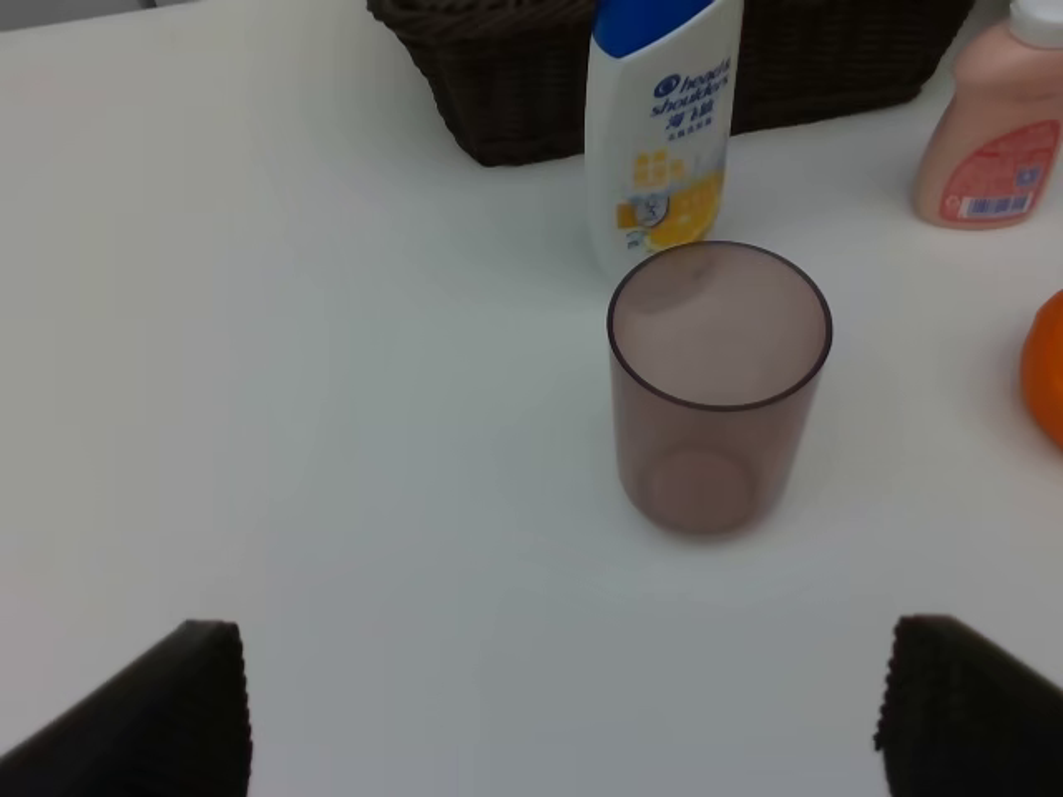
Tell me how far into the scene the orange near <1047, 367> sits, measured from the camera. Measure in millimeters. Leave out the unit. 387
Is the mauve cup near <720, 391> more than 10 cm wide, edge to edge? No.
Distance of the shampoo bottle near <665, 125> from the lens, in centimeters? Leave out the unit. 36.7
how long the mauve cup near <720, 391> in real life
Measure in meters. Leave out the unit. 0.109
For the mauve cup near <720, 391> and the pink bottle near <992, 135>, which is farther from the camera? pink bottle
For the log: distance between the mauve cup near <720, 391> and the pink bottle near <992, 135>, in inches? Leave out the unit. 7.1
